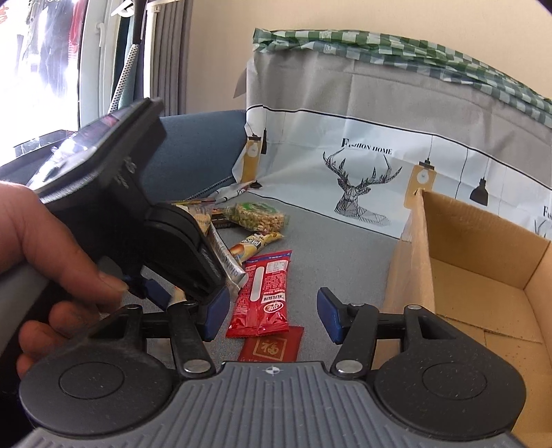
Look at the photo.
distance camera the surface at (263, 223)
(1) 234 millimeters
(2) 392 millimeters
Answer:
2
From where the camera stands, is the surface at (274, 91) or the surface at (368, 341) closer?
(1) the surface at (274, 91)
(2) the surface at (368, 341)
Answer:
2
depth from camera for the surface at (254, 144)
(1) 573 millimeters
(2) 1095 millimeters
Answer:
1
